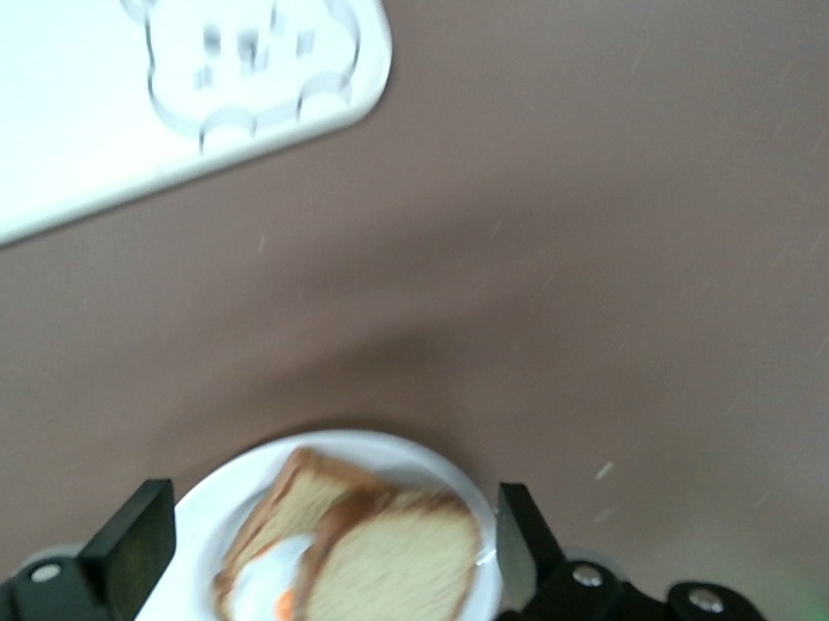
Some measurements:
The plate near <218, 506>: lateral and vertical shift needed to align the TCP?
79 millimetres left, 77 millimetres down

Work out where to send the fingers, relative to themselves, to reach the egg slice near <265, 584>.
54 millimetres left, 127 millimetres down, 143 millimetres forward

How much more must the gripper move forward for its fingers to be level with the plate near <218, 506>?
142 millimetres

